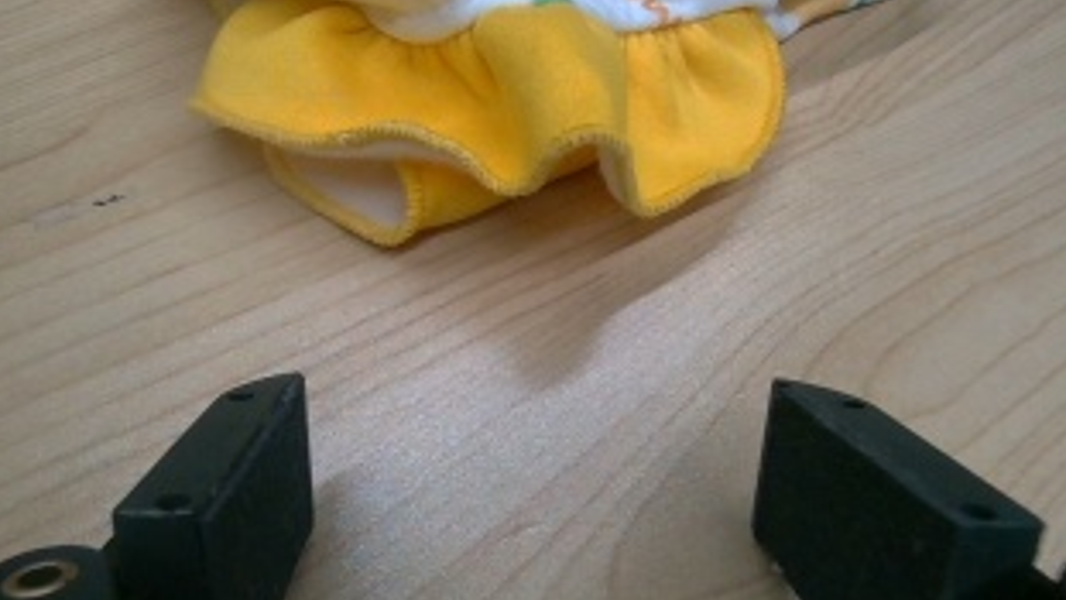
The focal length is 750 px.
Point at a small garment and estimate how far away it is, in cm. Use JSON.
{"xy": [485, 125], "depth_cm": 12.3}
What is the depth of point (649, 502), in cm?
10.8
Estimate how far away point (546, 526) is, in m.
0.106
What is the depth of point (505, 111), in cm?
11.6
